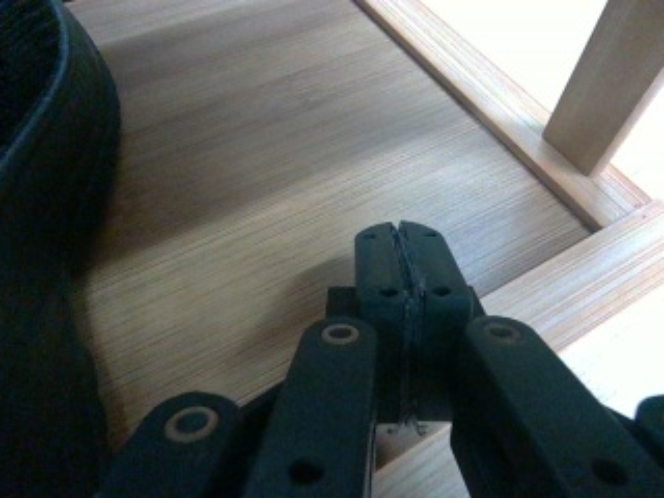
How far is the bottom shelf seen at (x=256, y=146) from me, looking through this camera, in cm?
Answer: About 14.2 centimeters.
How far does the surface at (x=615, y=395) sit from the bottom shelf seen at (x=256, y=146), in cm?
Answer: About 11.7 centimeters.
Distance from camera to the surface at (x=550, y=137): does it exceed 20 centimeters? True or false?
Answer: False.
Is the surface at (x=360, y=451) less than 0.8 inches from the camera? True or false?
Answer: False.
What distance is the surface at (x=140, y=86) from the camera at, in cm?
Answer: About 15.8 centimeters.
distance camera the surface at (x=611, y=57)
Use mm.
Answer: About 104 millimeters.
